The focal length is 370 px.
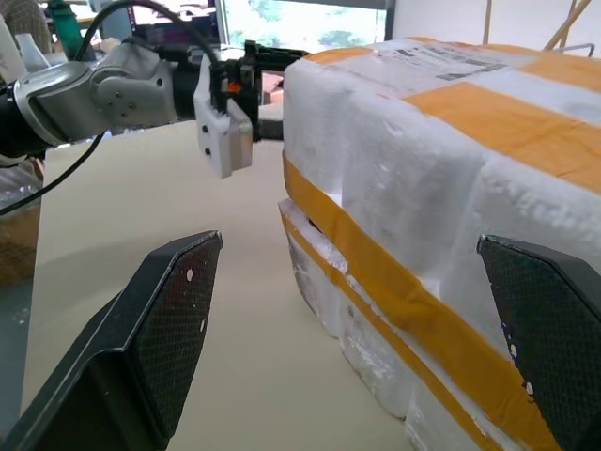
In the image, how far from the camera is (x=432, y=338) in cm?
16.2

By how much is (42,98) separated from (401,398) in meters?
0.350

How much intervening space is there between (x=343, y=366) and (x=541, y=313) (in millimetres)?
244

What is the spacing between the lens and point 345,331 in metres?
0.278

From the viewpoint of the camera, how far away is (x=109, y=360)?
0.190 feet

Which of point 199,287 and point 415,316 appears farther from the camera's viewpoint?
point 415,316

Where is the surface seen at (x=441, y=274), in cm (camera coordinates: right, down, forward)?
(5.8, 2.0, 14.7)

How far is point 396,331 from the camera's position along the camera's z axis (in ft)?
0.623

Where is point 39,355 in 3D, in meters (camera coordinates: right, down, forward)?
(-0.240, 0.123, 0.341)

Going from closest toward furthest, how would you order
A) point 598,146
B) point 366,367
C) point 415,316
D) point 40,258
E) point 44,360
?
point 598,146 < point 415,316 < point 366,367 < point 44,360 < point 40,258

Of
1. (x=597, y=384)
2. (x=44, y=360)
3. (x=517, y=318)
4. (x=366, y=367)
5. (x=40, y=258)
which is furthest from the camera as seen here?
(x=40, y=258)

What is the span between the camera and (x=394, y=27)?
1.029 metres

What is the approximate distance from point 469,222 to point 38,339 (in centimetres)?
40.4

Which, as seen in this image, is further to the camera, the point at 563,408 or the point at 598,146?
the point at 598,146

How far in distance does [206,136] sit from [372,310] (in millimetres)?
174

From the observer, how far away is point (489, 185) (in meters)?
0.114

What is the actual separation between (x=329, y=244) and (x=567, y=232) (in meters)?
0.159

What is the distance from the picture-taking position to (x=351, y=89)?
0.578 ft

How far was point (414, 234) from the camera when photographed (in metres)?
0.149

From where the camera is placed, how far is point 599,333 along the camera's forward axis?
6.2 centimetres

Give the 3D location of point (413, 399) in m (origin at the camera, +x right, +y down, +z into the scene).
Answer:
(0.069, 0.103, 0.215)
